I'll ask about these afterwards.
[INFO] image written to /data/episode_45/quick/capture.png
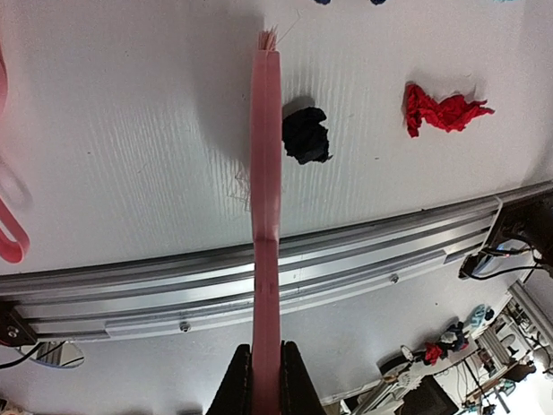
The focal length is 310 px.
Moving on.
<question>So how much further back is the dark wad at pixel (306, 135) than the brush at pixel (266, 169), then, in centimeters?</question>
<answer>9.6 centimetres</answer>
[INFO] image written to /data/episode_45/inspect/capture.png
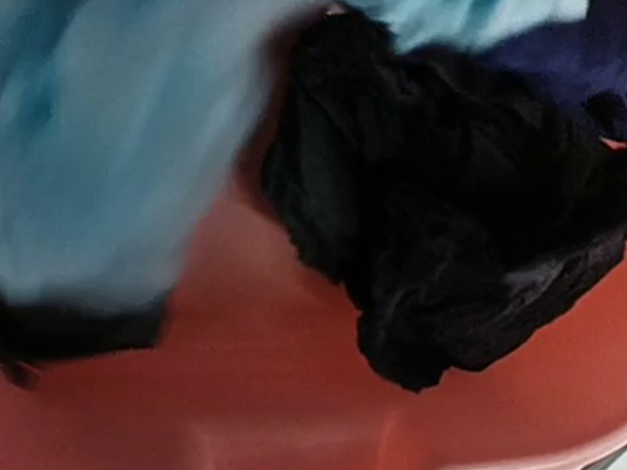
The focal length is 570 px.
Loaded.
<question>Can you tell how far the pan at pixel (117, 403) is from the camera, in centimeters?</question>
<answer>7.5 centimetres</answer>
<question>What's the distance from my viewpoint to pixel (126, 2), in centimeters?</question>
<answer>4.9 centimetres</answer>
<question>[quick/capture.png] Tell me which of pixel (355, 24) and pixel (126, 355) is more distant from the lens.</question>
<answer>pixel (126, 355)</answer>
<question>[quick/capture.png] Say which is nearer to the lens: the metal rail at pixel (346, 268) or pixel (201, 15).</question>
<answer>pixel (201, 15)</answer>
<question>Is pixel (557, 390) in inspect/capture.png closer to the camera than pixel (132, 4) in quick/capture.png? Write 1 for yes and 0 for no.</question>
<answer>1</answer>
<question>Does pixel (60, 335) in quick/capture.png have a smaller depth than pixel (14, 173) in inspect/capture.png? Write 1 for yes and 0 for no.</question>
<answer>0</answer>
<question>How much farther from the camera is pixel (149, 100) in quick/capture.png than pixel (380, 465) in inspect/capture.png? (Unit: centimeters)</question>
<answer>10.3 centimetres</answer>
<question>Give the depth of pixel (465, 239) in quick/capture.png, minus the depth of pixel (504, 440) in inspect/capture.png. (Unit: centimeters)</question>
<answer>28.4 centimetres</answer>
